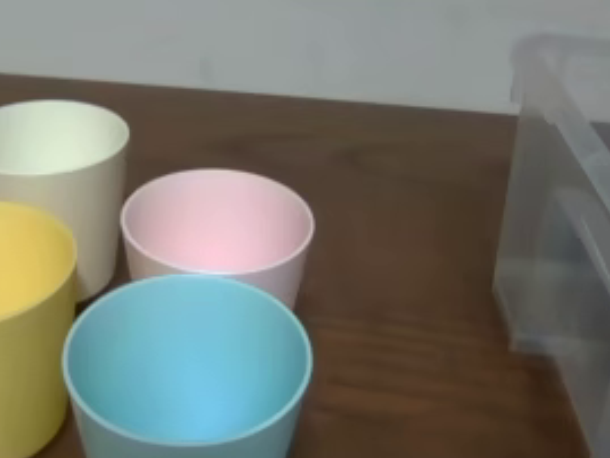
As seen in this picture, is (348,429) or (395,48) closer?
(348,429)

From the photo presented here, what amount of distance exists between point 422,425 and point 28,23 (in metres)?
0.450

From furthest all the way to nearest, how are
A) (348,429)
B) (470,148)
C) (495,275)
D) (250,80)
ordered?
(250,80) > (470,148) > (495,275) > (348,429)

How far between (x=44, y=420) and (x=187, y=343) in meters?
0.068

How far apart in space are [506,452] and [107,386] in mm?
172

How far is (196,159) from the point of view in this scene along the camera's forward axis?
509 millimetres

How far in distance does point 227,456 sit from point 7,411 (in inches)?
4.12

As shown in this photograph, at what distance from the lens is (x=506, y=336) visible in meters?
0.381

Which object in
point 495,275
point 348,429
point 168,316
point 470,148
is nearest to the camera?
point 168,316

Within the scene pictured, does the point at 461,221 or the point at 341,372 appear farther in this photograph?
the point at 461,221

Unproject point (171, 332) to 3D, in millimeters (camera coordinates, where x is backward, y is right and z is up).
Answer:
(-268, -49, -37)

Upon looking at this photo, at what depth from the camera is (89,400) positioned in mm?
235

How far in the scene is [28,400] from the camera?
270mm

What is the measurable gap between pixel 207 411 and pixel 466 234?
0.231m

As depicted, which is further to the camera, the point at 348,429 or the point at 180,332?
the point at 348,429

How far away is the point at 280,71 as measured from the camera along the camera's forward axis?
0.600m

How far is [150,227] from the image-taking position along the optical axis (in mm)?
315

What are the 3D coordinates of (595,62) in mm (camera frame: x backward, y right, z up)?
(-362, 143, 82)

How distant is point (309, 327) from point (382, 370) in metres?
0.044

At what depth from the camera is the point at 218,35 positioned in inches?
23.00

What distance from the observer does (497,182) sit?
1.701 feet

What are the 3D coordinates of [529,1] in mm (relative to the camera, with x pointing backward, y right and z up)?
(-566, 173, 176)

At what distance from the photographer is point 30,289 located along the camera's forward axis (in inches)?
11.89
